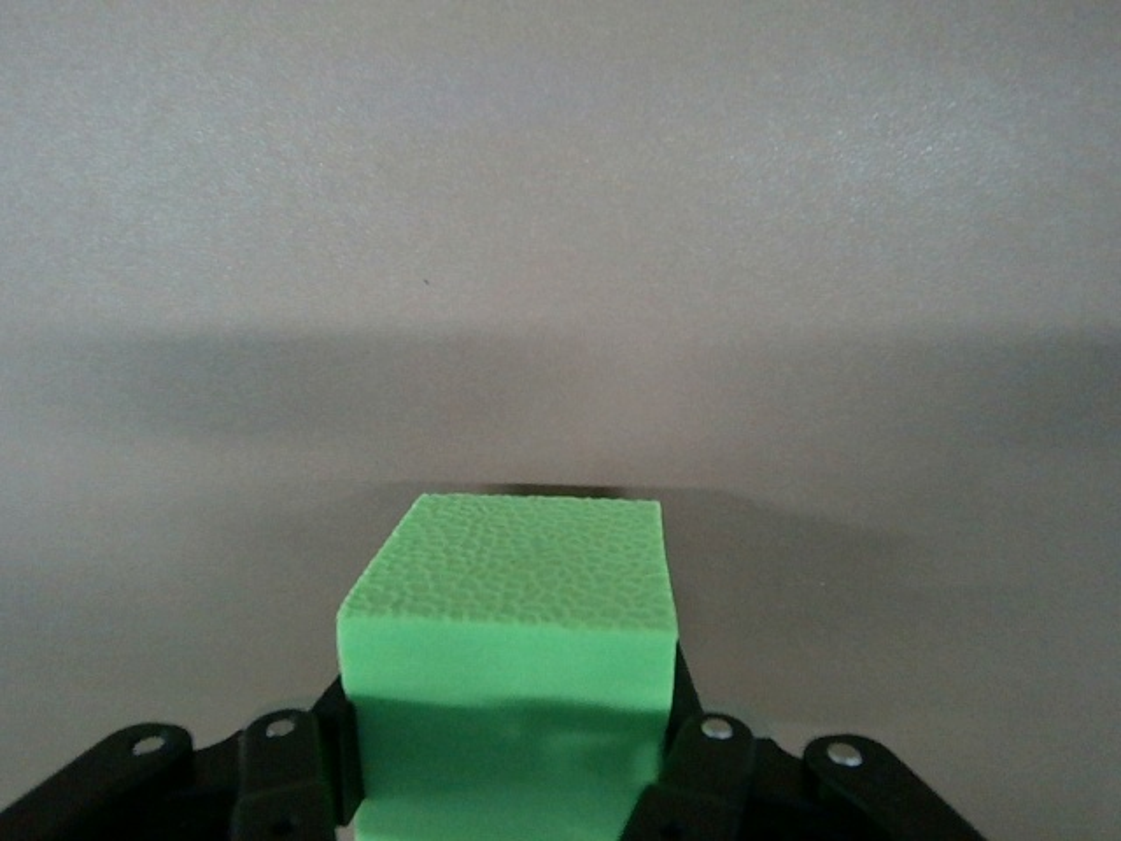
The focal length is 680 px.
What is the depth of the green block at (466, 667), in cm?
11.7
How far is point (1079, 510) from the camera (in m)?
0.18
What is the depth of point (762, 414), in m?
0.18
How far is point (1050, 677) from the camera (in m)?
0.20
